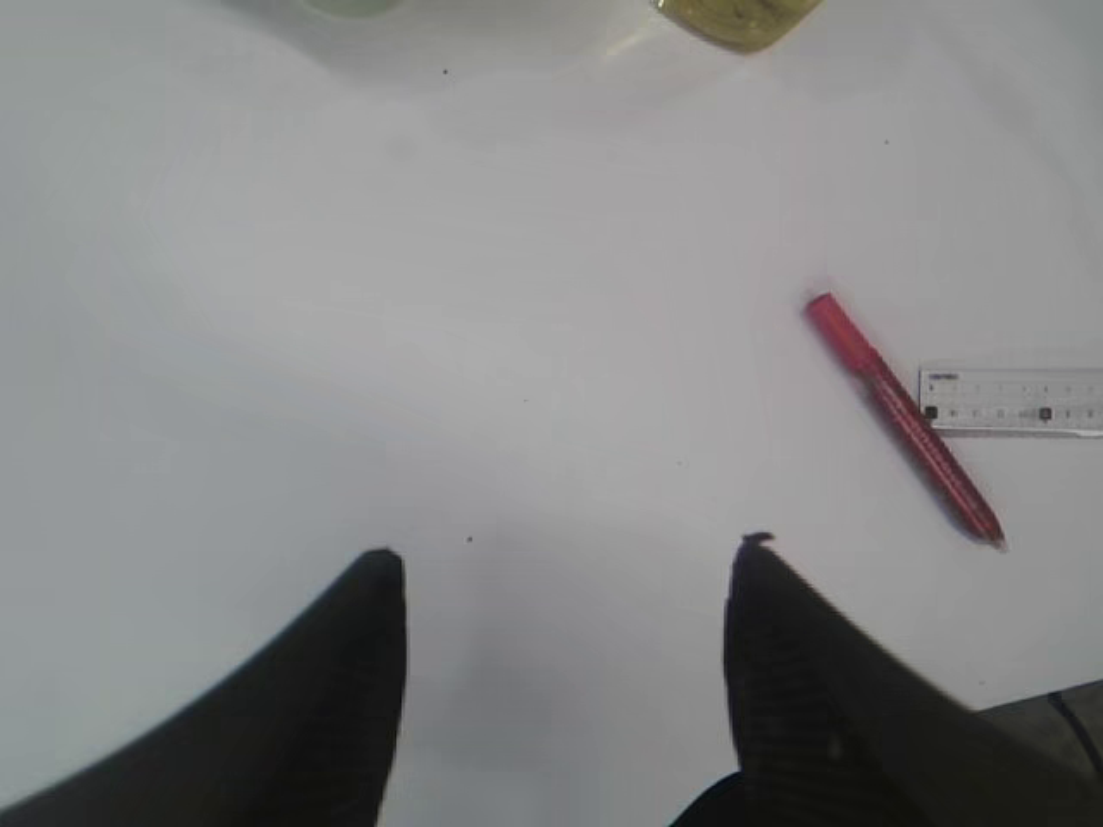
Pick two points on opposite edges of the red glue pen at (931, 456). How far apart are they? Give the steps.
True span ≈ 12.8 cm
Endpoints: (815, 299), (997, 544)
Apparent span = √((997 − 815)² + (544 − 299)²) = 305 px
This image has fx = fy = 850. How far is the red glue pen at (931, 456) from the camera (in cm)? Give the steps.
Distance from the camera = focal length × true span / apparent span = 850 × 12.8 / 305 = 35.7 cm
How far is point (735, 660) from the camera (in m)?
0.114
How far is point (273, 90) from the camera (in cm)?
30.6
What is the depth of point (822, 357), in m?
0.345
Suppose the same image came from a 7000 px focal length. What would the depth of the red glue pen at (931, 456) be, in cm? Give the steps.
Distance from the camera = focal length × true span / apparent span = 7000 × 12.8 / 305 = 293.8 cm
